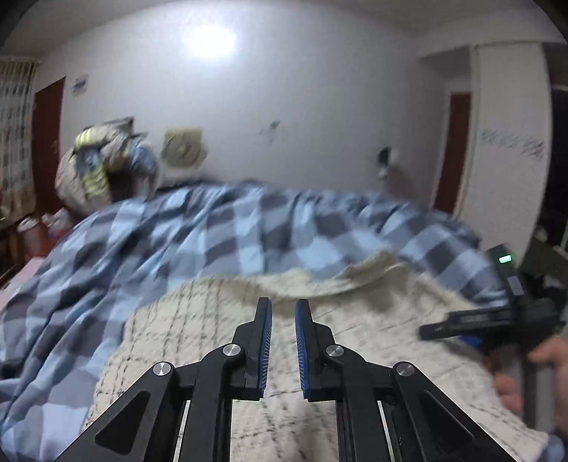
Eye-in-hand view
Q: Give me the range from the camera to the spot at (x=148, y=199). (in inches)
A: About 25.6 in
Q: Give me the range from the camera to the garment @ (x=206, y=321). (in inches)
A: About 8.3 in
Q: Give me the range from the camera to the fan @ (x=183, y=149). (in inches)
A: About 74.1 in
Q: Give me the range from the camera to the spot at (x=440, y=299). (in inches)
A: About 12.1 in
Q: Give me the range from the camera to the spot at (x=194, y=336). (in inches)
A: About 7.5 in
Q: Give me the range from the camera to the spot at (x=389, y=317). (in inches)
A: About 9.6 in
